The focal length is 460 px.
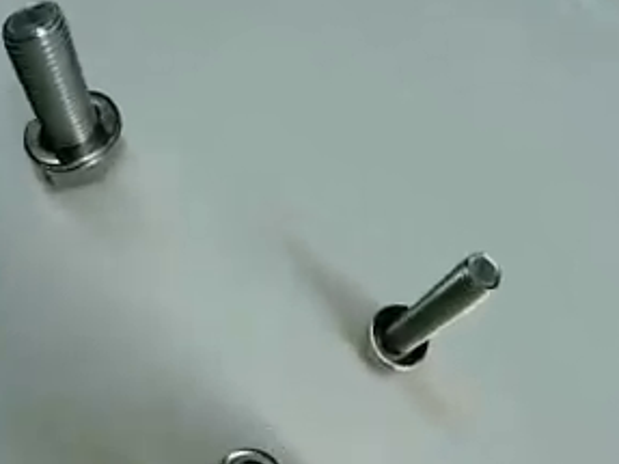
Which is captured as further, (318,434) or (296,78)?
(296,78)

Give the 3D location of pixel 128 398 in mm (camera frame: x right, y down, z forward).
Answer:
(-53, 49, 122)

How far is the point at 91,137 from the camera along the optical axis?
0.471 ft

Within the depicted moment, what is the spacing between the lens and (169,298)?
13.9 centimetres

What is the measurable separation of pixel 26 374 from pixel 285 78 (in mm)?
157

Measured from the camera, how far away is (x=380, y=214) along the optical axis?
0.169 metres

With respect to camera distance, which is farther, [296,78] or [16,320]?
[296,78]

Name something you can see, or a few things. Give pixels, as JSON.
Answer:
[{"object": "table", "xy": [611, 76]}]

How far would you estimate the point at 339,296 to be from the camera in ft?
0.495

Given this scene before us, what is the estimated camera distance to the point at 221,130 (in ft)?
0.574

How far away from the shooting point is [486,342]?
0.504ft

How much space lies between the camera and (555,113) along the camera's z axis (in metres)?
0.228

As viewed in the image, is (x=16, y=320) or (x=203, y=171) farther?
(x=203, y=171)

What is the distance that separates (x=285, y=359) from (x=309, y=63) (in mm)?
135

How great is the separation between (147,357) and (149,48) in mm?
144

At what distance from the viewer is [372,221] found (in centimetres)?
16.7

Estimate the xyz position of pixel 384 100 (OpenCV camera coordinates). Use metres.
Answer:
(0.036, -0.059, 0.200)

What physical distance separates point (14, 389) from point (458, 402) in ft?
0.479
